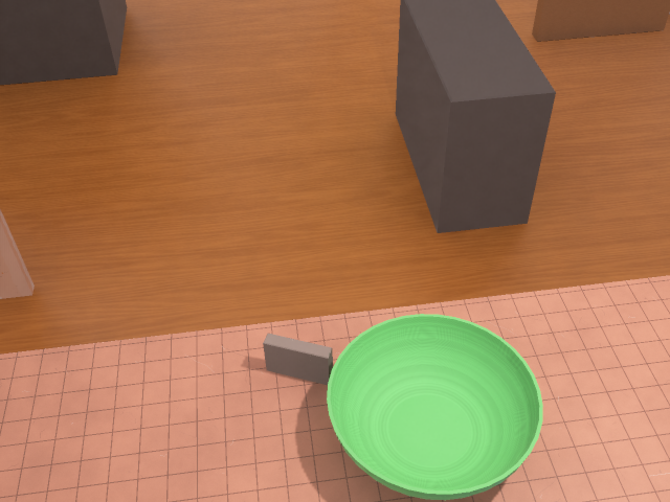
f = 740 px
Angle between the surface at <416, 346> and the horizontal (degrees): 53
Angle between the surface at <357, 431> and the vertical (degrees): 49
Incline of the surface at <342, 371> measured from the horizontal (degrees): 72
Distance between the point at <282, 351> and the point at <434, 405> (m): 0.152
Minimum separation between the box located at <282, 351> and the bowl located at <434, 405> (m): 0.015
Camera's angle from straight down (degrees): 46
